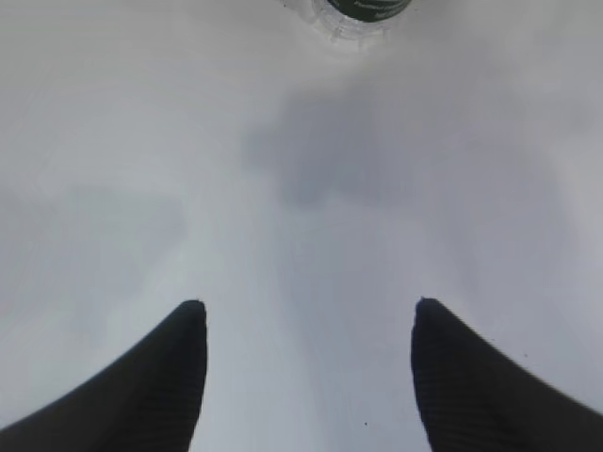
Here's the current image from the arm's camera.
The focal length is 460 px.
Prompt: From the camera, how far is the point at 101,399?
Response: ~7.5 cm

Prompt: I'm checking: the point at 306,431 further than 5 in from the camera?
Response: yes

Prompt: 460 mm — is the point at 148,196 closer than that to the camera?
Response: yes

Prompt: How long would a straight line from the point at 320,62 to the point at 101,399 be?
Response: ~20.2 cm

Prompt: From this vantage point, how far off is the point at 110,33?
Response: ~22.7 cm

